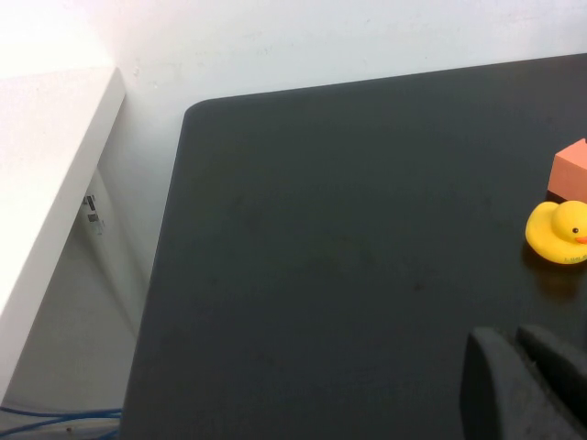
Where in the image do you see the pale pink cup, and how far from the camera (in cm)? This image doesn't seem to have a pale pink cup in it.
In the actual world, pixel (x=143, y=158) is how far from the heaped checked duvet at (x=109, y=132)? I don't see the heaped checked duvet anywhere in the frame.
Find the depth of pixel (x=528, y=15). roughly 68.9 centimeters
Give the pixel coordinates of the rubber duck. (x=557, y=233)
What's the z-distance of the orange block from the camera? roughly 47.9 centimeters
